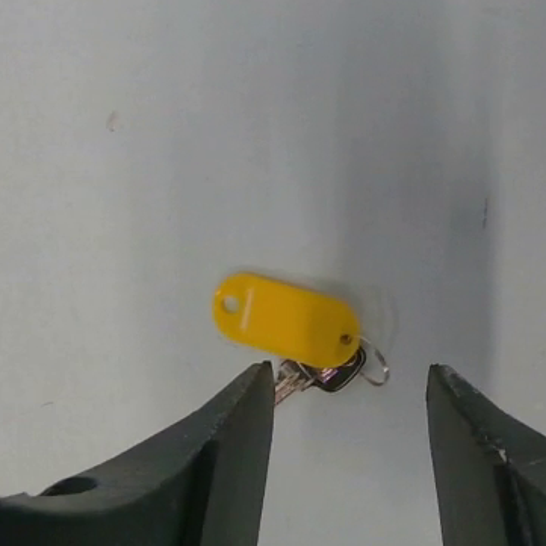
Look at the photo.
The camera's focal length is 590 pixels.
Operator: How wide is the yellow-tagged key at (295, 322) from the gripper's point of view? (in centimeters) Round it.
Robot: Roughly 2 cm.
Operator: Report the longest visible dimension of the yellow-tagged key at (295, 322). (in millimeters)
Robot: Looks like 47 mm.
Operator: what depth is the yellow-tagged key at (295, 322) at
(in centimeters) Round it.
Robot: Looks like 18 cm.
